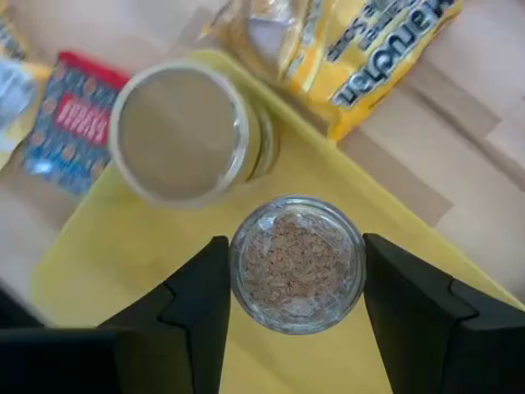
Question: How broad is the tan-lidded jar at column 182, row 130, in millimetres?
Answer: It's about 58 millimetres across.

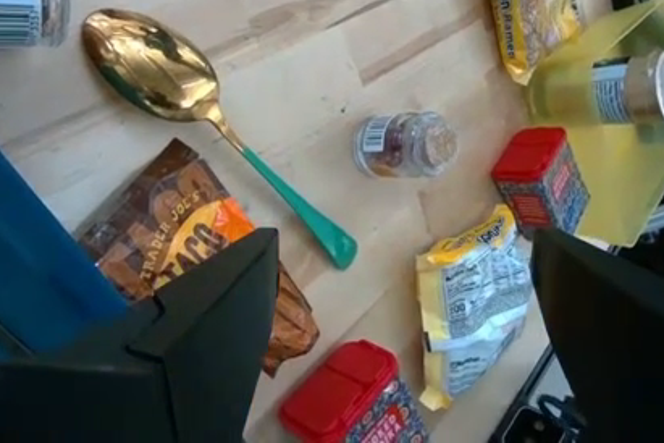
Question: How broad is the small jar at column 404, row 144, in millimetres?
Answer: It's about 38 millimetres across.

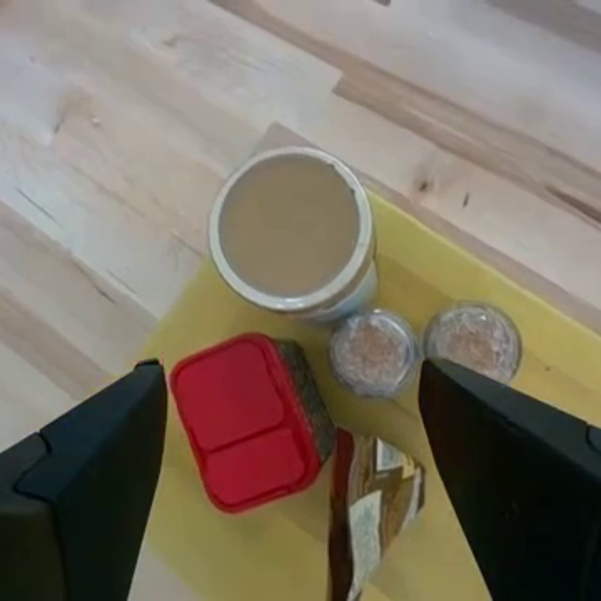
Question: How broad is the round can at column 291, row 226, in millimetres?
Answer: It's about 59 millimetres across.

